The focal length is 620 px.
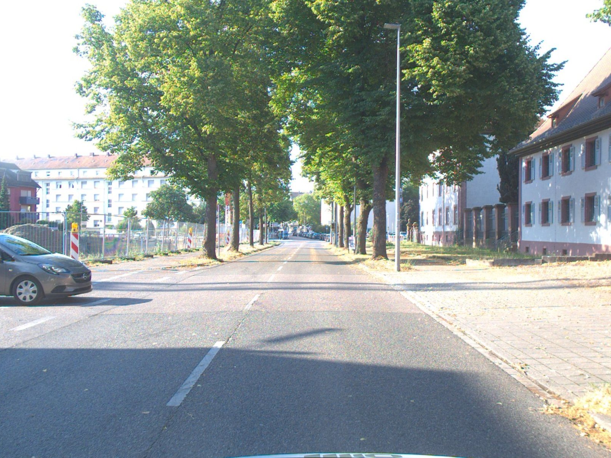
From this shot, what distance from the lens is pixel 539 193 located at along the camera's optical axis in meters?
41.3

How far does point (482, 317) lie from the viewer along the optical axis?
10222mm

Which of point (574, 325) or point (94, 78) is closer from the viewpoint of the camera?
point (574, 325)

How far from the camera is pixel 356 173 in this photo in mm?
37273

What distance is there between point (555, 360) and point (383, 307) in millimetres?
4789

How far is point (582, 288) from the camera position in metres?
13.7

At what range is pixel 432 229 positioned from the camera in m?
76.5

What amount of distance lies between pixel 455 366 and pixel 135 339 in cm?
428

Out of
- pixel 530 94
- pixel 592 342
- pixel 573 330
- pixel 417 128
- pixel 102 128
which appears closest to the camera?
pixel 592 342

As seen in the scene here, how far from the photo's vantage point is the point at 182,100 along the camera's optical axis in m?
24.7

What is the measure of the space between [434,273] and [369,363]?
44.0 ft

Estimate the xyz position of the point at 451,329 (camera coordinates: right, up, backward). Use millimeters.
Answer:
(2170, -1428, -9114)

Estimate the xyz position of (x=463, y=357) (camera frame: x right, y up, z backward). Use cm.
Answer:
(182, -141, -707)

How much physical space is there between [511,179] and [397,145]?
80.4 ft

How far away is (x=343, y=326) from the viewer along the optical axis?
30.1 feet

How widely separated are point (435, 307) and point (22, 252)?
28.3ft

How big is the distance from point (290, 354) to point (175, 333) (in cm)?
226

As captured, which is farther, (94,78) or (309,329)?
(94,78)

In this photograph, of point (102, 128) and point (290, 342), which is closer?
point (290, 342)

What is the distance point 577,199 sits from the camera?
1395 inches

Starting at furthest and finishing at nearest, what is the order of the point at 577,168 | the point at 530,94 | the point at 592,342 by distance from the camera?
the point at 577,168
the point at 530,94
the point at 592,342

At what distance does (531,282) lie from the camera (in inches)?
608

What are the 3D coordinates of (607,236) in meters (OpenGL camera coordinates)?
(15.75, -0.39, -31.78)
